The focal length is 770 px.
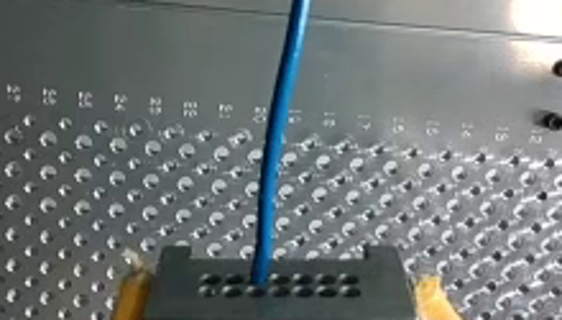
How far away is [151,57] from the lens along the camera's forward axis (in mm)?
431

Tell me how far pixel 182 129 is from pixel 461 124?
0.525 ft

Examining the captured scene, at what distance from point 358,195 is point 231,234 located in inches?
3.15

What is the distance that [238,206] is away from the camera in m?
0.457

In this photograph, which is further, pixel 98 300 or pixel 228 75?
pixel 98 300

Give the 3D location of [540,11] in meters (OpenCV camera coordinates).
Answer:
(0.142, -0.081, 0.430)

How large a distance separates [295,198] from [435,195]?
0.273ft

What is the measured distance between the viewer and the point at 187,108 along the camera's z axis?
1.441 ft

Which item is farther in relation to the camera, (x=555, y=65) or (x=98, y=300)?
(x=98, y=300)

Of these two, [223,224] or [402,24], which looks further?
[223,224]

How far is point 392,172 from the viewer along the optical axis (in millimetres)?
453

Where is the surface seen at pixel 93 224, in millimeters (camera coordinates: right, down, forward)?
(-112, 38, 456)

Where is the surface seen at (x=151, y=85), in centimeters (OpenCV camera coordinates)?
(-7.3, -4.2, 43.5)

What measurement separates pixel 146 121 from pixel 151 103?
0.011m

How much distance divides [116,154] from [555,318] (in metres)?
0.287

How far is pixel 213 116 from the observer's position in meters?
0.441

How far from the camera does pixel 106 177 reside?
1.472 ft

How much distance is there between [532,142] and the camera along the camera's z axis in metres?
0.449

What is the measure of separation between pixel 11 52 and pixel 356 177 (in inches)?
8.17

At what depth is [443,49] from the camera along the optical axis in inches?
17.07

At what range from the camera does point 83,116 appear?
0.439 metres
